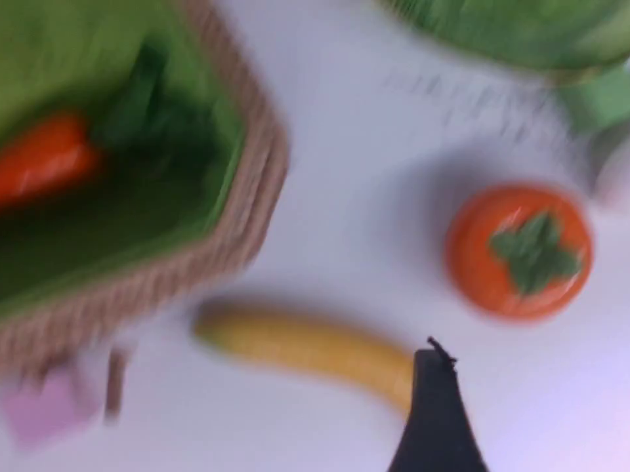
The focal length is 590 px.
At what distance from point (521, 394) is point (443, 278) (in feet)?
0.287

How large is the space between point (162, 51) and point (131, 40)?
28 millimetres

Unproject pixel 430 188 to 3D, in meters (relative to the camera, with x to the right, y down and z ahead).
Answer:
(0.074, -0.031, 0.377)

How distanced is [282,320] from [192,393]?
0.067m

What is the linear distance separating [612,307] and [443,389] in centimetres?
32.9

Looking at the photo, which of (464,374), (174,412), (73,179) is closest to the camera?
(464,374)

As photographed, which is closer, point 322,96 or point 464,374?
point 464,374

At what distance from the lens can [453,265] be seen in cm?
32.1

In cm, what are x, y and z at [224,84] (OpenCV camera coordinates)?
(-3.7, -6.2, 24.6)

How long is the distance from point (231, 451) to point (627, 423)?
25.0 cm

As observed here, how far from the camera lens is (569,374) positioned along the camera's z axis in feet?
1.221

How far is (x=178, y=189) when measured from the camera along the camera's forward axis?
271mm

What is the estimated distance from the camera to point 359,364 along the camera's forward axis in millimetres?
338

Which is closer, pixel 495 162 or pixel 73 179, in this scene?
pixel 73 179

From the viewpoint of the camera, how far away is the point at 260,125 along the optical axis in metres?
0.248

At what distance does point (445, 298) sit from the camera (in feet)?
1.212

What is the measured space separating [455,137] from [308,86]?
0.328ft

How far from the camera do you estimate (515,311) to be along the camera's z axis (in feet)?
1.026

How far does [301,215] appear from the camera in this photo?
0.366m

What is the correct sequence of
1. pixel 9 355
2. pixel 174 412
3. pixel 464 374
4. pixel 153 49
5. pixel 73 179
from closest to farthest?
pixel 464 374, pixel 9 355, pixel 153 49, pixel 73 179, pixel 174 412

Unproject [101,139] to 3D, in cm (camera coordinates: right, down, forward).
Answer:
(-10.2, -4.6, 29.1)

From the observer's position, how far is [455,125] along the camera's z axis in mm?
383
